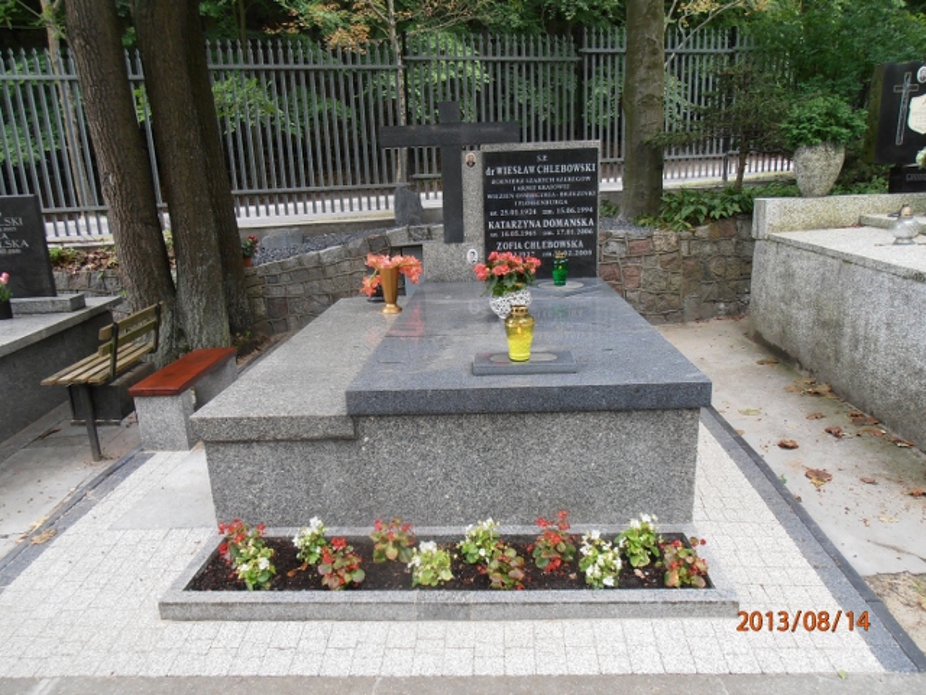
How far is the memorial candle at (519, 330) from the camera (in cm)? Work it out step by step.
Endpoints: (519, 305), (519, 362)
Real size ≈ 25.9 cm
Size in pixels = 362 - 305 = 57 px
Focal length ≈ 640 px
Depth = focal length × real size / size in pixels = 640 × 25.9 / 57 = 290.8 cm
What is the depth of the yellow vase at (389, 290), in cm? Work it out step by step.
Endpoints: (389, 267), (391, 314)
Real size ≈ 34.5 cm
Size in pixels = √((391 - 389)² + (314 - 267)²) = 47 px
Depth = focal length × real size / size in pixels = 640 × 34.5 / 47 = 469.8 cm
